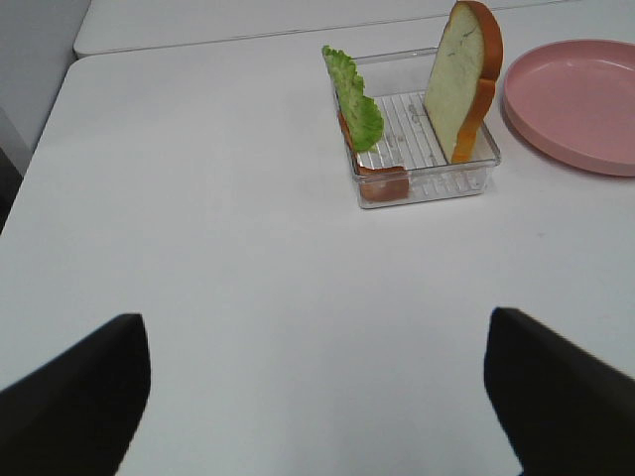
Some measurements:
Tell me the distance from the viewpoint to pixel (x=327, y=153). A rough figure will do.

That's 52 centimeters.

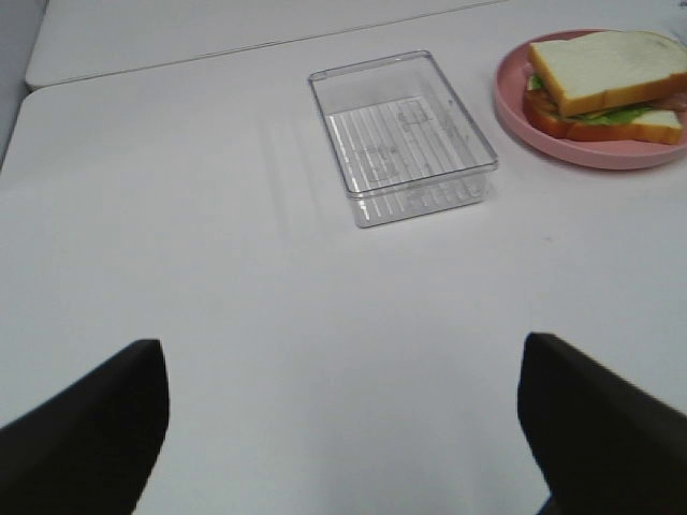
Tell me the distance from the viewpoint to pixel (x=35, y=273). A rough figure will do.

That's 47 centimeters.

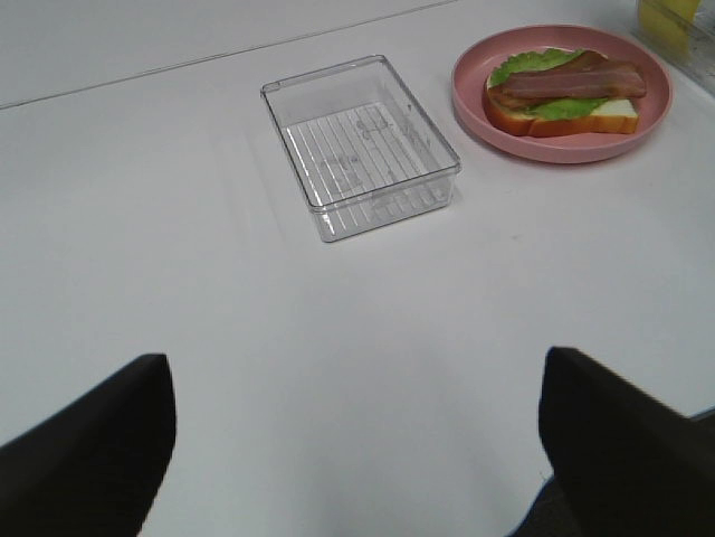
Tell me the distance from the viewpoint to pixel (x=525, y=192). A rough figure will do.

That's 50 centimeters.

